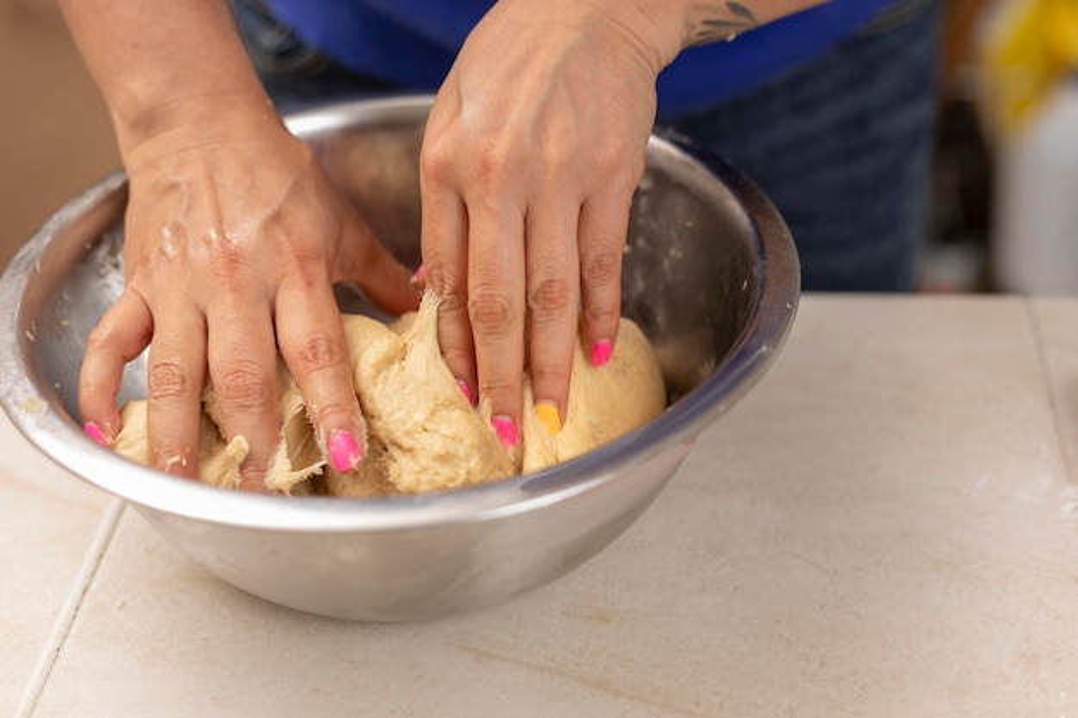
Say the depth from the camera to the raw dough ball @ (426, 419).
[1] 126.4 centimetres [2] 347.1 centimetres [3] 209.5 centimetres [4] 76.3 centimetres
[4] 76.3 centimetres
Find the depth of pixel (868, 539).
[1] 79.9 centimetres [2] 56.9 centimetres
[1] 79.9 centimetres
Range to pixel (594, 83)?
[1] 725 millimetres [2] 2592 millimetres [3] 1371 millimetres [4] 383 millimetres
[1] 725 millimetres
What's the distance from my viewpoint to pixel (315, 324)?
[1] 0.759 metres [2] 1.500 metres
[1] 0.759 metres
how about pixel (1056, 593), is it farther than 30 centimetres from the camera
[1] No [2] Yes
[2] Yes
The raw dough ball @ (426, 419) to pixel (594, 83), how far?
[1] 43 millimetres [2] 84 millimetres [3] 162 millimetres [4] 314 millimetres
[3] 162 millimetres
